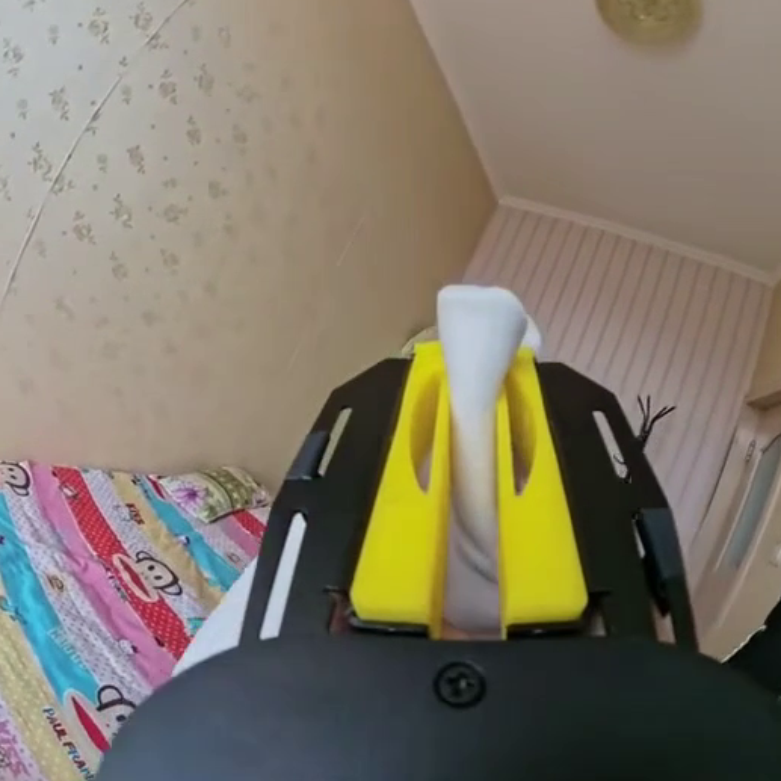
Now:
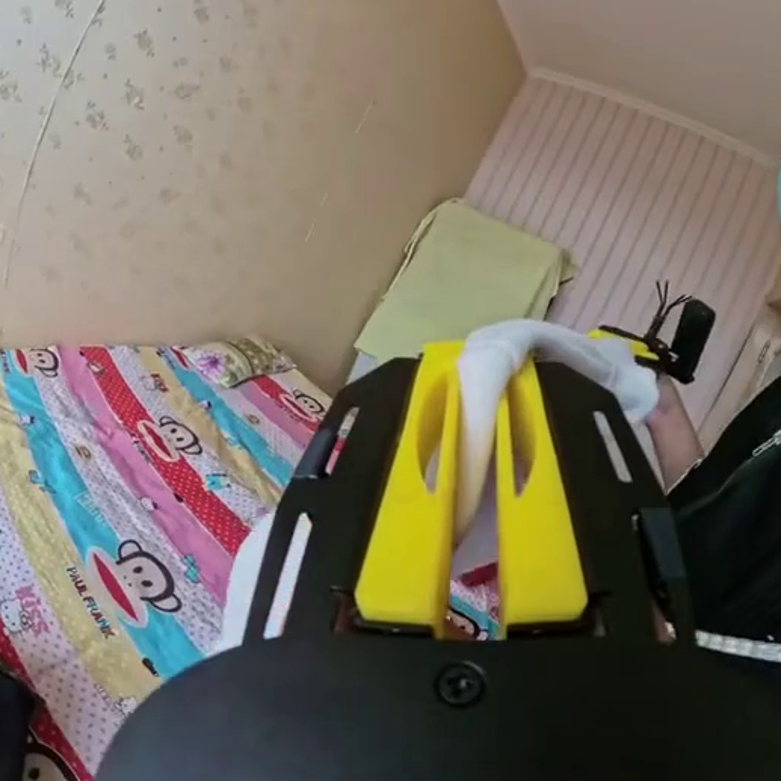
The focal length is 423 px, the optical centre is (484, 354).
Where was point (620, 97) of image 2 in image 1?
[585, 221]
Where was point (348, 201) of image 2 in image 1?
[329, 332]
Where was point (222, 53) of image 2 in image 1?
[212, 177]
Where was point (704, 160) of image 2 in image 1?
[670, 273]
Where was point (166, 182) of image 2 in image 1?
[150, 303]
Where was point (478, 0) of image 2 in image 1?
[450, 134]
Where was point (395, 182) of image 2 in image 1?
[375, 313]
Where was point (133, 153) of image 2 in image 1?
[119, 269]
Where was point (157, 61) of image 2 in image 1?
[147, 179]
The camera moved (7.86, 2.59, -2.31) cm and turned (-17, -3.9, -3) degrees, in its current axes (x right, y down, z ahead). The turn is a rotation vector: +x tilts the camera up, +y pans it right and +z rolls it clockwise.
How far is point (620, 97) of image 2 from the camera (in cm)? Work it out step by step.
Same point in image 1: (585, 221)
Lens distortion: too large to triangulate
Estimated depth ~ 293.0 cm
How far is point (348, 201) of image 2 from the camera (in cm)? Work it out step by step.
Same point in image 1: (329, 332)
Lens distortion: too large to triangulate
Estimated depth ~ 230.7 cm
